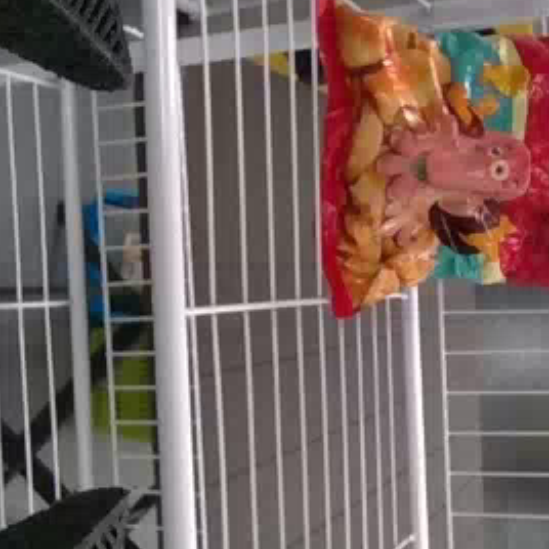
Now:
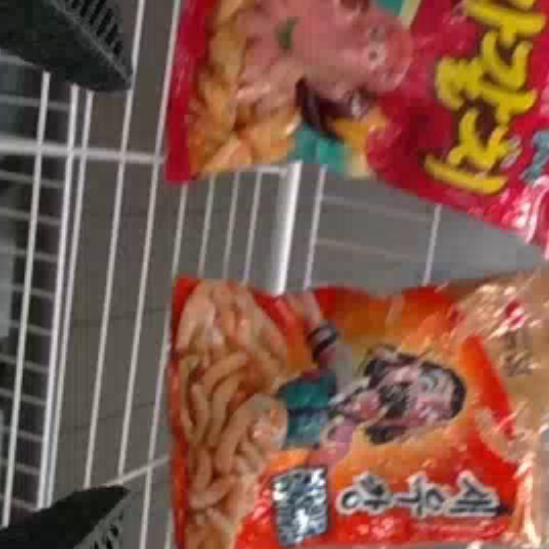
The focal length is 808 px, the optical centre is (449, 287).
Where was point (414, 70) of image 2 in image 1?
[536, 175]
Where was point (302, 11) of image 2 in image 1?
[430, 145]
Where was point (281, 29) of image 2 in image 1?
[416, 164]
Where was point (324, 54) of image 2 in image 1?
[455, 178]
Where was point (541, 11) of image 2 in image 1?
out of view
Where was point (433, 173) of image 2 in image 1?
out of view
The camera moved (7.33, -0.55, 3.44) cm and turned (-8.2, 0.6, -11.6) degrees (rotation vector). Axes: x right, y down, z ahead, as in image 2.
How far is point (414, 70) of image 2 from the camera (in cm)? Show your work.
In image 1: (536, 175)
Lens distortion: small
With the camera's turn undone = (536, 175) rotated by (8.2, -0.6, 11.6) degrees = (563, 75)
Shift in x = 563 - 414 = 149 px
Pixels from centre = 563 - 449 = 114 px
Depth = (focal length * move right - pixels from centre * move ahead) / shift = (808 * 7.33 - 114 * 3.44) / 149 = (5922.64 - 392.16) / 149 = 5530.48 / 149 = 37.1 cm
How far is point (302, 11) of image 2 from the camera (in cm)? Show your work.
In image 1: (430, 145)
Lens distortion: small
With the camera's turn undone = (430, 145) rotated by (8.2, -0.6, 11.6) degrees = (463, 21)
Shift in x = 463 - 302 = 161 px
Pixels from centre = 463 - 449 = 14 px
Depth = (focal length * move right - pixels from centre * move ahead) / shift = (808 * 7.33 - 14 * 3.44) / 161 = (5922.64 - 48.16) / 161 = 5874.48 / 161 = 36.5 cm
